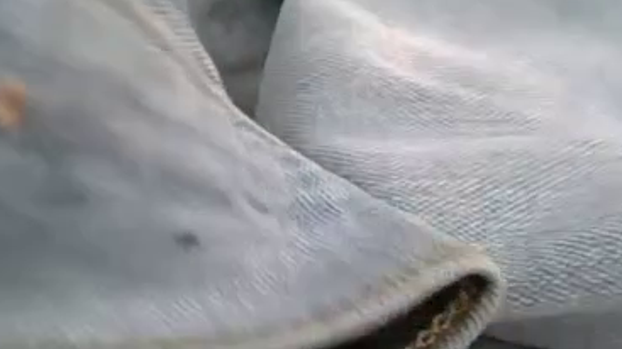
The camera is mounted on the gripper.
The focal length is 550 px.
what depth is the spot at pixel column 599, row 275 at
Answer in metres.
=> 0.10
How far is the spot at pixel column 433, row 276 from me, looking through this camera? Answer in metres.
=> 0.08
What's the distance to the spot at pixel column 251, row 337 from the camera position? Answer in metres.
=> 0.07
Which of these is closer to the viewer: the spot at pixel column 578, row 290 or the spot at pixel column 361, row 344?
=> spot at pixel column 361, row 344
